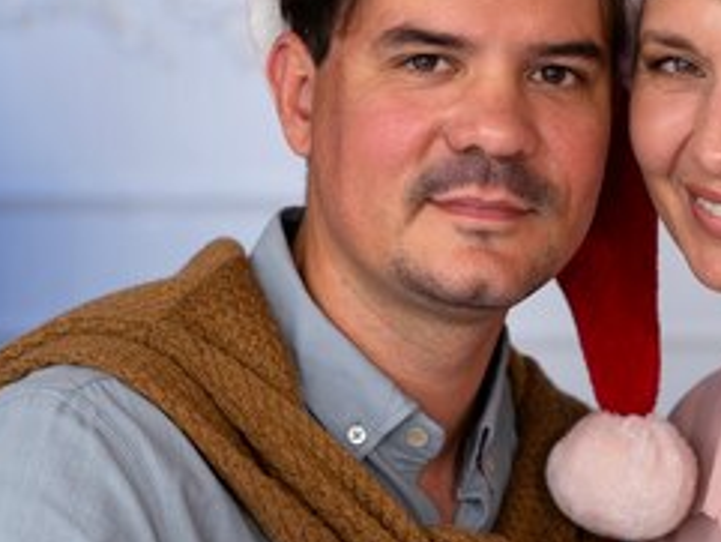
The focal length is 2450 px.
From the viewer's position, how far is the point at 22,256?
404 cm

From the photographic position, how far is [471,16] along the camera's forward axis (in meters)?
1.95

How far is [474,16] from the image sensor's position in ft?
6.40

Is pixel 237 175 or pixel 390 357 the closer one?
pixel 390 357

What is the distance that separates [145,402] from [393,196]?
27 centimetres

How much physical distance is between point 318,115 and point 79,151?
6.56 feet

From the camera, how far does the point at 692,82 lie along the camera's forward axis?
1929 millimetres

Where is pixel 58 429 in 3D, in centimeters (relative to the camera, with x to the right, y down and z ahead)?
(-22, 12, 180)

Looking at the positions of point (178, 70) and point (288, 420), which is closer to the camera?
point (288, 420)

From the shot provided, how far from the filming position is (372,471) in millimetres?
1997

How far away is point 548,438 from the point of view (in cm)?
216

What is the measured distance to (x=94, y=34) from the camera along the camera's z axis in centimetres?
399

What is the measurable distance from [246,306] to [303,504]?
186mm

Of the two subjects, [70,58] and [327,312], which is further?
[70,58]

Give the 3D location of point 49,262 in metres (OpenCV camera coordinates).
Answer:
(-0.51, -0.01, 4.03)

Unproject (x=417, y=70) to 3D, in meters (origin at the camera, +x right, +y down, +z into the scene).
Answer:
(0.05, -0.16, 1.98)

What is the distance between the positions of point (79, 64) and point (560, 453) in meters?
2.08

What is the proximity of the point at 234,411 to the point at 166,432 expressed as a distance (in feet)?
0.22

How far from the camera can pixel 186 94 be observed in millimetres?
3967

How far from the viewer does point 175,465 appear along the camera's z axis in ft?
6.02

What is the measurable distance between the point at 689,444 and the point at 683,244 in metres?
0.24
